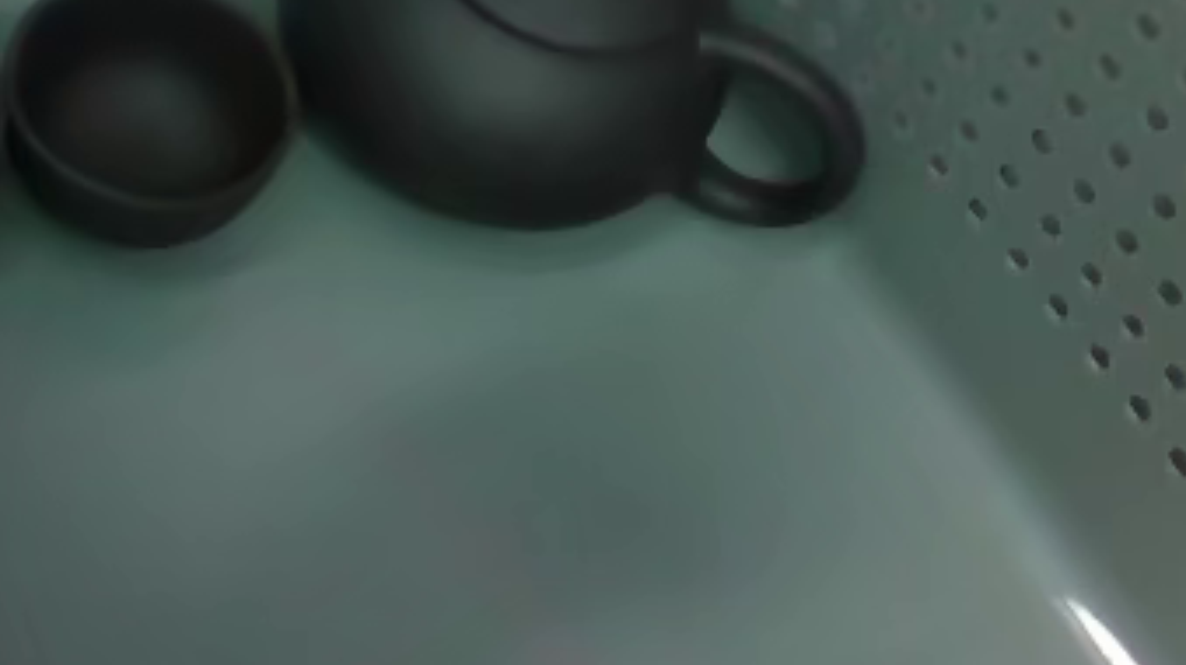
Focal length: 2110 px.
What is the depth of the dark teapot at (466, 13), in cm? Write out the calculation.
Physical size ≈ 8.2 cm
Edge pixels: (281, 3), (753, 29)
Size in the image = √((753 − 281)² + (29 − 3)²) = 473 px
Depth = focal length × physical size ÷ size in the image = 2110 × 8.2 ÷ 473 = 36.6 cm
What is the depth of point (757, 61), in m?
0.364
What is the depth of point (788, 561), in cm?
35.0
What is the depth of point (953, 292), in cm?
37.1
